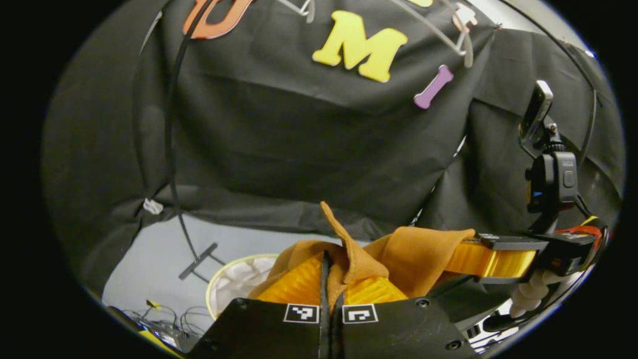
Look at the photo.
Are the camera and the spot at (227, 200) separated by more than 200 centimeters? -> no
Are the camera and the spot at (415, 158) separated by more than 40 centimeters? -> yes
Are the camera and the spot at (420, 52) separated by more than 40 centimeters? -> yes
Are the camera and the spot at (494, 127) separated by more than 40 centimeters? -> yes
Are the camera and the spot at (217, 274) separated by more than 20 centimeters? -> yes
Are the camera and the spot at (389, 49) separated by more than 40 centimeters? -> yes
